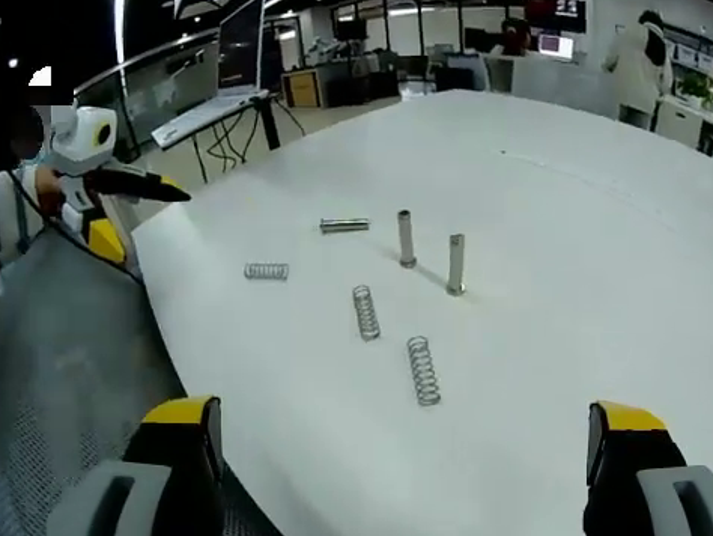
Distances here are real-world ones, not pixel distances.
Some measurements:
how far between the point at (427, 23) and the point at (513, 291)
No need to be exact. Answer in a sentence.
The direct distance between the point at (427, 23) and the point at (513, 291) works out to 610cm.
how far between the point at (545, 307) and the point at (548, 285)
No need to be exact. Answer in a sentence.
The direct distance between the point at (545, 307) and the point at (548, 285) works out to 3cm.
how far between the point at (649, 137) and the point at (230, 71)
No need to be exact. Answer in a sentence.
The direct distance between the point at (649, 137) and the point at (230, 71) works out to 120cm.
Along the viewing direction, how far away is the point at (206, 57)? No need to be exact. Answer in a sentence.
From the look of it, the point at (206, 57) is 461cm from the camera.
I need to know if the point at (513, 291) is closer than 55cm to the camera. Write 1 for yes and 0 for no.
1
